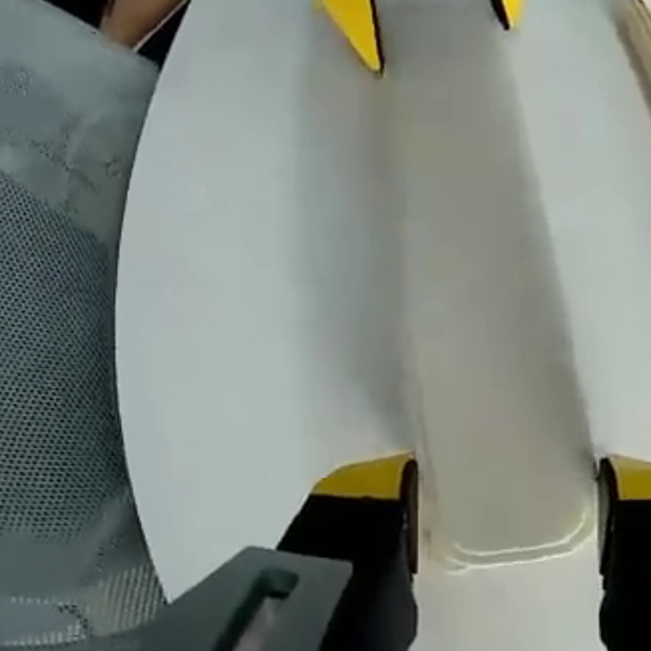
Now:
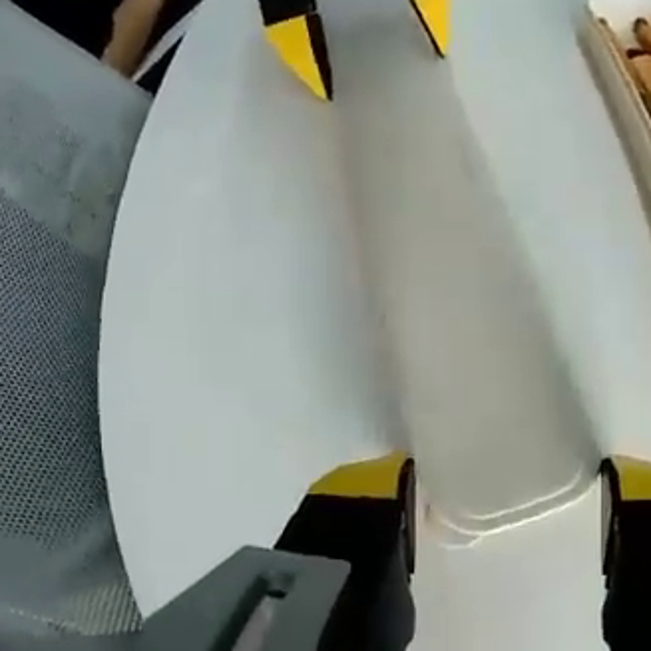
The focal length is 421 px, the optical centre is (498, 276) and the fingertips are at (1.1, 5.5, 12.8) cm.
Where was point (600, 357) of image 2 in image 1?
[630, 356]
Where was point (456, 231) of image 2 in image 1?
[497, 219]
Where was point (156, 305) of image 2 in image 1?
[172, 284]
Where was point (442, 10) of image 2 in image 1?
out of view
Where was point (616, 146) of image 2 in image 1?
out of view
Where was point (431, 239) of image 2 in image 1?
[471, 227]
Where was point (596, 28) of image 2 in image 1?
[636, 11]
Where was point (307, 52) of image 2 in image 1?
[366, 16]
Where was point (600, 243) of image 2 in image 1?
[638, 235]
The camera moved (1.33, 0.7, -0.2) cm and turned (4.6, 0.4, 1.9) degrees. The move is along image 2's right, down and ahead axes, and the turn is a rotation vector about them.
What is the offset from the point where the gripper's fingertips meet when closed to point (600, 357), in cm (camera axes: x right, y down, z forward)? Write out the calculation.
Same point in image 1: (630, 356)
Lens distortion: too large to triangulate
Depth by eye ≈ 14.1 cm
Right of the camera = (x - centre x) * depth / focal length = (600 - 498) * 14.1 / 421 = 3.4 cm
Down from the camera = (y - centre y) * depth / focal length = (357 - 276) * 14.1 / 421 = 2.7 cm
From the fingertips = (right, down, depth) - fingertips = (3.4, 2.7, 14.1) - (1.1, 5.5, 12.8) = (2.3, -2.8, 1.3) cm
Would closing now pinch that exact spot? no
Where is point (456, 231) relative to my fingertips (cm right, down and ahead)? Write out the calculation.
Same point in image 1: (497, 219)
Lens distortion: small
With the camera's turn undone = (497, 219) rotated by (-4.6, -0.4, -1.9) degrees = (493, 253)
Shift in x = 493 - 456 = 37 px
Pixels from centre = 493 - 498 = -5 px
Depth = (focal length * move right - pixels from centre * move ahead) / shift = (421 * 1.33 - (-5) * (-0.2)) / 37 = (559.93 - 1) / 37 = 558.93 / 37 = 15.1 cm
Right of the camera = (x - centre x) * depth / focal length = (456 - 498) * 15.1 / 421 = -1.5 cm
Down from the camera = (y - centre y) * depth / focal length = (231 - 276) * 15.1 / 421 = -1.6 cm
From the fingertips = (right, down, depth) - fingertips = (-1.5, -1.6, 15.1) - (1.1, 5.5, 12.8) = (-2.6, -7.1, 2.3) cm
Would closing now pinch that exact spot? no
